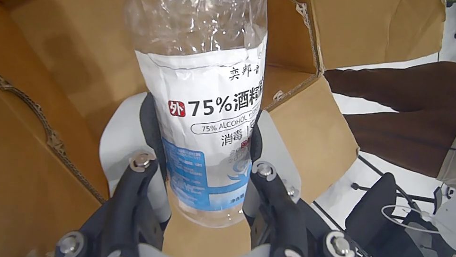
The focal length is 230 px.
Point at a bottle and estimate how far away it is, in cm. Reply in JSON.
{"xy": [201, 52], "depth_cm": 8.7}
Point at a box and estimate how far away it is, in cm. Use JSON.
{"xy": [53, 20], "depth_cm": 28.0}
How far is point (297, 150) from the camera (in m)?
0.271
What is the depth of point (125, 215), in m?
0.073
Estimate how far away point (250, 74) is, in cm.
9.9
